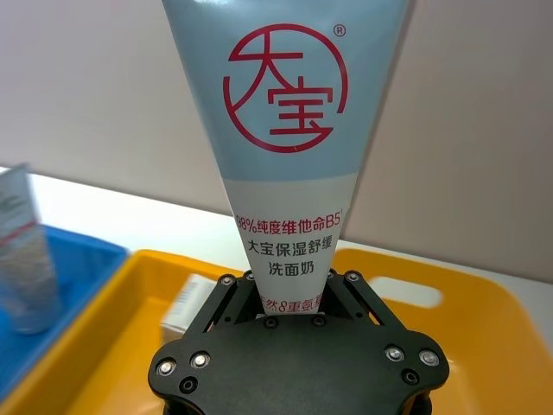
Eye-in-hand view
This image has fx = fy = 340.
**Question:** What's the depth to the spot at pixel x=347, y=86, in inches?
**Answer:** 4 in

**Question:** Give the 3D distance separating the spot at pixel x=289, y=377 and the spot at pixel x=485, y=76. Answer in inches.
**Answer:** 16 in

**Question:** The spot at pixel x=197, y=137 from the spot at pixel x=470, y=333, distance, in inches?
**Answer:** 17 in

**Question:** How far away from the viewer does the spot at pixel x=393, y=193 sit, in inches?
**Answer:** 19 in

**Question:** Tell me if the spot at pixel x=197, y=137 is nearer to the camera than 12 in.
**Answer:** No

